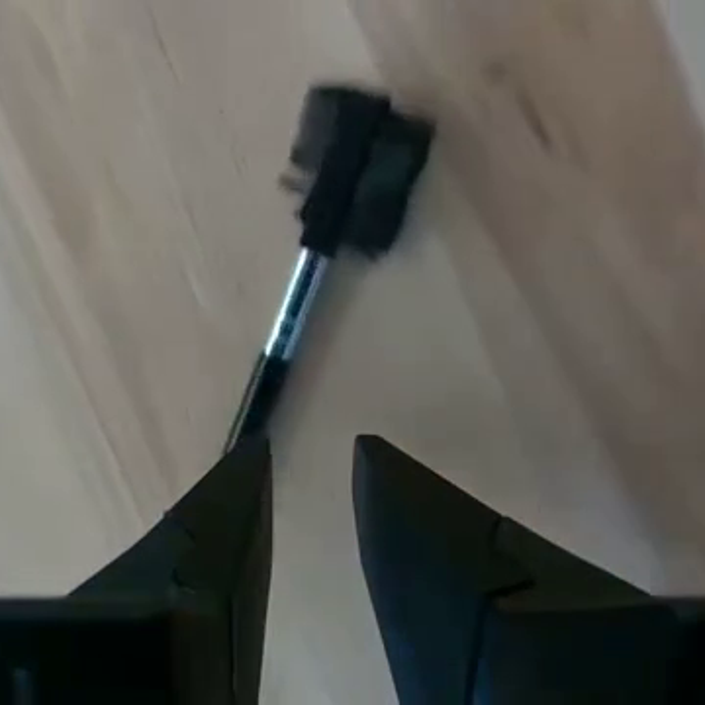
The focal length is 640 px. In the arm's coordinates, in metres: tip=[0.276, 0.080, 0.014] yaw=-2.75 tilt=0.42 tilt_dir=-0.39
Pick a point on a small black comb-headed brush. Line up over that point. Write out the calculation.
Small black comb-headed brush: at (361, 145)
Where the gripper would land: (334, 456)
Offset right in the picture ~ 0.005 m
Offset up in the picture ~ 0.055 m
Picture right, in the arm's axes = (cos(yaw), sin(yaw)) = (cos(-2.75), sin(-2.75)) = (-0.924, -0.382)
Picture up, in the arm's axes = (-sin(yaw), cos(yaw)) = (0.382, -0.924)
Move = offset right * picture right + offset up * picture up = 0.005 * (-0.924, -0.382) + 0.055 * (0.382, -0.924) = (0.016, -0.053) m
Target = tip + move = (0.276, 0.080) + (0.016, -0.053) = (0.292, 0.027) m
Distance to move = sqrt(0.016**2 + (-0.053)**2) = 0.055 m
Already lined up (within 0.02 m)? 0.055 >= 0.02, so no
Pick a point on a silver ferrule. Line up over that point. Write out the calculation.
Silver ferrule: at (312, 263)
Where the gripper would land: (334, 456)
Offset right in the picture ~ -0.004 m
Offset up in the picture ~ 0.035 m
Picture right, in the arm's axes = (cos(yaw), sin(yaw)) = (cos(-2.75), sin(-2.75)) = (-0.924, -0.382)
Picture up, in the arm's axes = (-sin(yaw), cos(yaw)) = (0.382, -0.924)
Move = offset right * picture right + offset up * picture up = -0.004 * (-0.924, -0.382) + 0.035 * (0.382, -0.924) = (0.017, -0.031) m
Target = tip + move = (0.276, 0.080) + (0.017, -0.031) = (0.293, 0.049) m
Distance to move = sqrt(0.017**2 + (-0.031)**2) = 0.035 m
Already lined up (within 0.02 m)? 0.035 >= 0.02, so no
